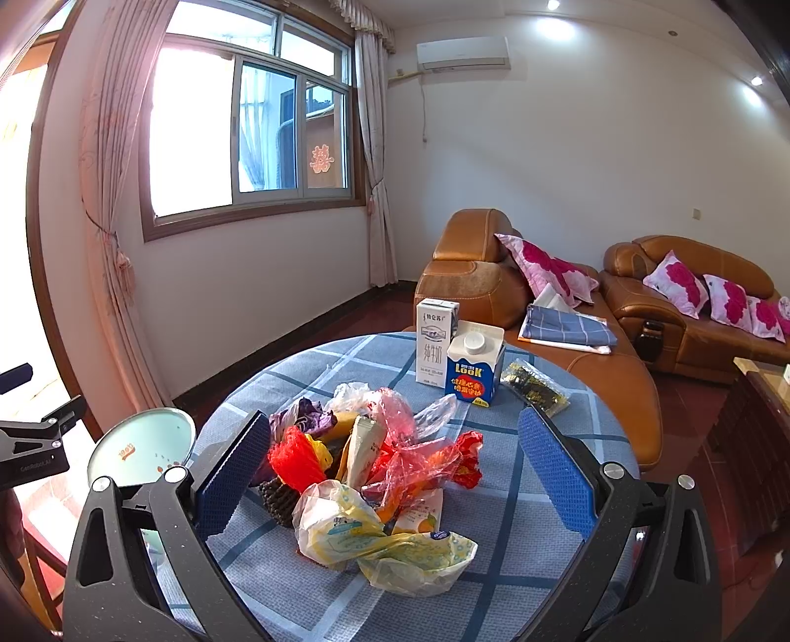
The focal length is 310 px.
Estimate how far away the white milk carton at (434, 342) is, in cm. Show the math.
Actual span ≈ 13.9 cm
Endpoints: (431, 386), (438, 299)
Span in pixels = √((438 − 431)² + (386 − 299)²) = 87 px
Depth = focal length × actual span ÷ span in pixels = 310 × 13.9 ÷ 87 = 49.5 cm
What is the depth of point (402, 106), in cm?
233.5
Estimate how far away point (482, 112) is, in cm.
210.1
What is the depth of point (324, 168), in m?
2.137
